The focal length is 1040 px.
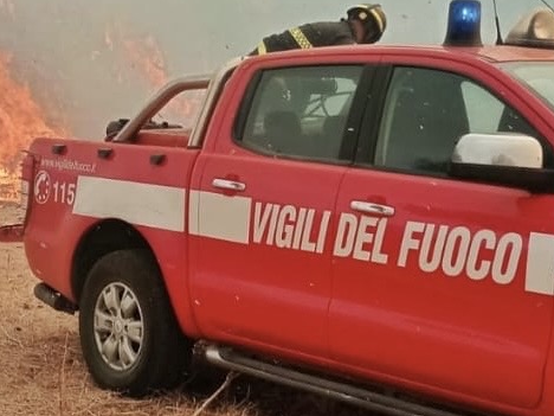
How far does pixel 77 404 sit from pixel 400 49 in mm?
2263

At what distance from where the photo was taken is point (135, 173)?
16.1ft

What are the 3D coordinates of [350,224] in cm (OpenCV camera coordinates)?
(27, 6, 389)

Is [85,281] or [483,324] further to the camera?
[85,281]

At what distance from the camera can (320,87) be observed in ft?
14.4

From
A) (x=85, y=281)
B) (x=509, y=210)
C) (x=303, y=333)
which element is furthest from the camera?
(x=85, y=281)

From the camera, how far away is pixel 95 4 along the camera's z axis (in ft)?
52.3

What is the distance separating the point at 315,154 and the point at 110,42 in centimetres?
1206

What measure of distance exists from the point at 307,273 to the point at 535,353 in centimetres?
100

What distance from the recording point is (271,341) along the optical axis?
4.26 meters

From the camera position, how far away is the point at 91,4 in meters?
16.0

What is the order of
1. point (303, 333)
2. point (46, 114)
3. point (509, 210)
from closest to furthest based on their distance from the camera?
1. point (509, 210)
2. point (303, 333)
3. point (46, 114)

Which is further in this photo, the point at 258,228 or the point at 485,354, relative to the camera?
the point at 258,228

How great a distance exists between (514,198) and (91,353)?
2.58 metres

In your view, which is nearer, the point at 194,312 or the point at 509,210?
the point at 509,210

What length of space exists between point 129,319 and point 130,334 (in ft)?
0.24

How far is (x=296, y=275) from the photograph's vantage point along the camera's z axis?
410 cm

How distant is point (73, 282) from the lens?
17.4 feet

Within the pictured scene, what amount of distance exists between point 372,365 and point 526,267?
2.48 feet

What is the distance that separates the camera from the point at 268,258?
166 inches

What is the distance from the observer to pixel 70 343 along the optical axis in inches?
248

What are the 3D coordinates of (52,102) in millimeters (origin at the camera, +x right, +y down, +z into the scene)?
(-3476, -1635, 15861)

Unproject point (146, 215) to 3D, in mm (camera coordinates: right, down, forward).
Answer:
(-612, 33, 4829)
